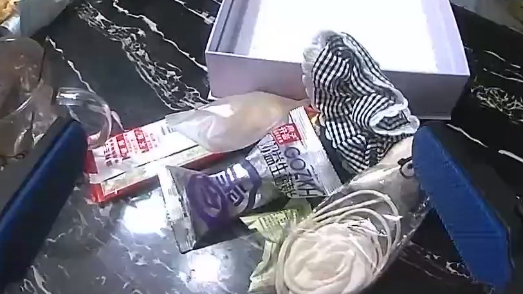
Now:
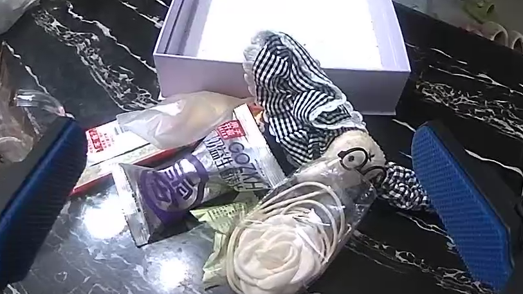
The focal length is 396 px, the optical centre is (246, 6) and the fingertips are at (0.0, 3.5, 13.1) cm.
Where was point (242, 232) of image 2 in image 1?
[294, 241]
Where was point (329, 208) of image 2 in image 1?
[385, 218]
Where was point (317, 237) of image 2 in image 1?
[371, 247]
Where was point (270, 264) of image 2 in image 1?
[321, 275]
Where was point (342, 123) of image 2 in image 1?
[402, 128]
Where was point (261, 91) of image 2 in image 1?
[319, 94]
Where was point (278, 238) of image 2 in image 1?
[331, 249]
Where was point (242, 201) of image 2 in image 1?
[294, 208]
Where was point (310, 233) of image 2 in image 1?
[364, 244]
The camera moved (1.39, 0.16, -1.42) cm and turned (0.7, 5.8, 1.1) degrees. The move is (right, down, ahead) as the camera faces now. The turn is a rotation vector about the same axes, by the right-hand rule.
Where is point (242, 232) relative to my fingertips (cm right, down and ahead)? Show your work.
Same point in image 1: (294, 241)
Lens distortion: too large to triangulate
Depth by eye ~ 23.7 cm
Right of the camera ~ -0.2 cm
Down from the camera ~ 15.3 cm
From the fingertips = (right, down, depth) - fingertips = (-0.2, 15.3, 23.7) - (0.0, 3.5, 13.1) = (-0.2, 11.8, 10.6) cm
Between the fingers? no
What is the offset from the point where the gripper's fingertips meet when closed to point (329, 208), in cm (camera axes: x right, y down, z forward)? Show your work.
Same point in image 1: (385, 218)
Lens distortion: too large to triangulate
Depth by eye ~ 23.8 cm
Right of the camera ~ 5.6 cm
Down from the camera ~ 13.7 cm
From the fingertips = (right, down, depth) - fingertips = (5.6, 13.7, 23.8) - (0.0, 3.5, 13.1) = (5.6, 10.2, 10.7) cm
Between the fingers? no
